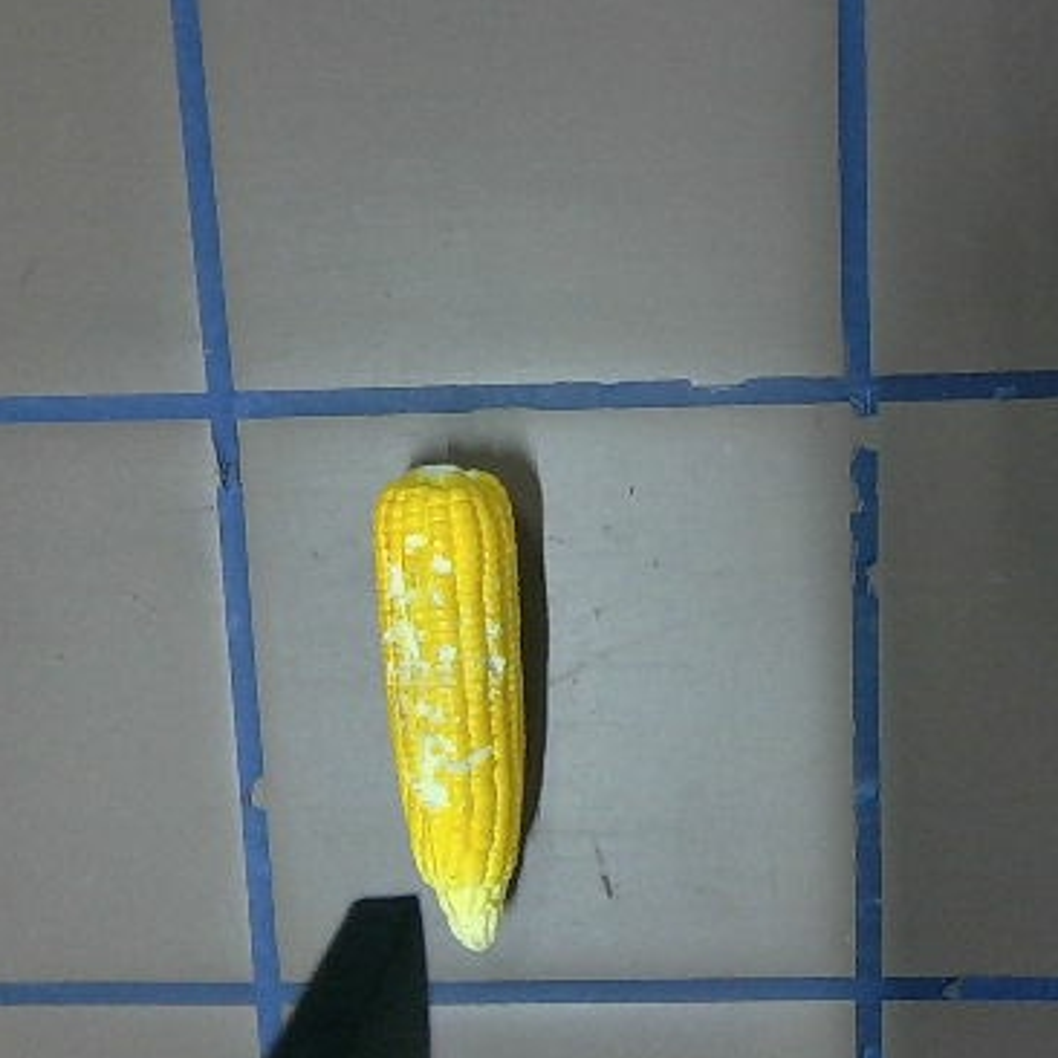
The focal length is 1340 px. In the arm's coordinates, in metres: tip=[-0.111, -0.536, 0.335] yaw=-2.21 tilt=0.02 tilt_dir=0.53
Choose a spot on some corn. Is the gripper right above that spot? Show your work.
Corn: at (455, 709)
Where the gripper would land: (779, 502)
Gap right in the picture ≈ -0.114 m
Gap up in the picture ≈ -0.065 m
Picture right, in the arm's axes = (cos(yaw), sin(yaw)) = (cos(-2.21), sin(-2.21)) = (-0.597, -0.803)
Picture up, in the arm's axes = (-sin(yaw), cos(yaw)) = (0.803, -0.597)
Move = gap right × picture right + gap up × picture up = -0.114 × (-0.597, -0.803) + (-0.065) × (0.803, -0.597) = (0.016, 0.130) m
New position = tip + move = (-0.111, -0.536) + (0.016, 0.130) = (-0.095, -0.406) m
Length of the move = √(0.016² + 0.130²) = 0.131 m
Lined up (within 0.02 m)? 0.131 ≥ 0.02, so no
